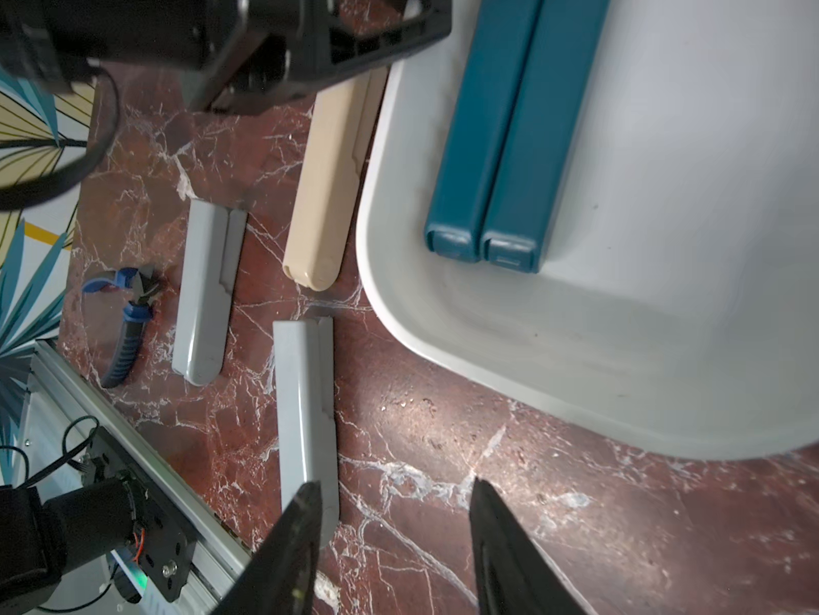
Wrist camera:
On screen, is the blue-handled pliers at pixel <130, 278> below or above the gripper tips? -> Above
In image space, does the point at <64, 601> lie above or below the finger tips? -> Below
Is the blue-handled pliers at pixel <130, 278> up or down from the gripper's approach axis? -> down
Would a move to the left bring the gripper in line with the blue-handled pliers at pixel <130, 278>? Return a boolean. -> True
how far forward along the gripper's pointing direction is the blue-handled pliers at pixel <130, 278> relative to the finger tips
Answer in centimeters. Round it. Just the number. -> 26
